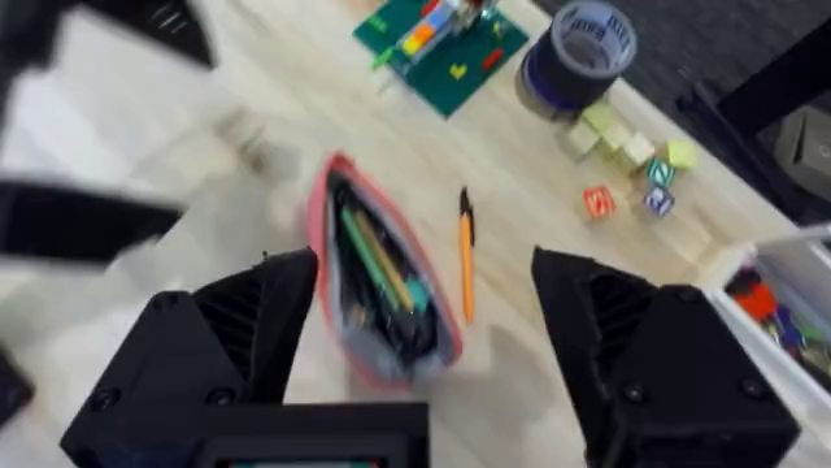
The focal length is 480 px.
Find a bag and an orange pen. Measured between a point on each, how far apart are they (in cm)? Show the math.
Bag: pixel (378, 299), depth: about 47.1 cm
Orange pen: pixel (466, 255), depth: about 51.6 cm
Offset across the image: about 10.1 cm
Depth offset = 51.6 - 47.1 = 4.5 cm
Straight-line distance = sqrt(offset across the image^2 + depth offset^2) = sqrt(10.1^2 + 4.5^2) = 11.1 cm
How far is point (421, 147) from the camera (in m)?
0.555
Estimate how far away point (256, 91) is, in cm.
55.6
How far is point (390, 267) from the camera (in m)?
0.479
